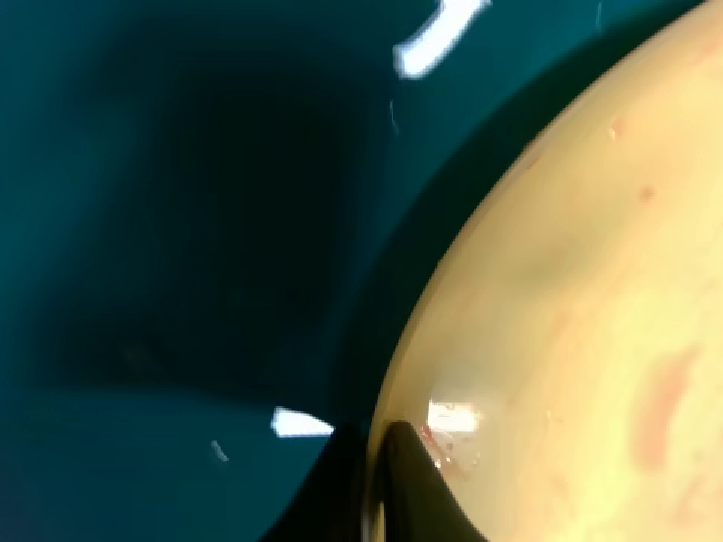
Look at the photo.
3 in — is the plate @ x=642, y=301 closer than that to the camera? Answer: Nope.
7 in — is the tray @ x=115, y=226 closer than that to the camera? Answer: Yep.
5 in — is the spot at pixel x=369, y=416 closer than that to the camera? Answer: Yep.
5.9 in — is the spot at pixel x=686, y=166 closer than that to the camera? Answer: Yep.
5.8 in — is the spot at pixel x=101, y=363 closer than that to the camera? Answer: Yep.
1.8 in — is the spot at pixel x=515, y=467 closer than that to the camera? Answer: Nope.
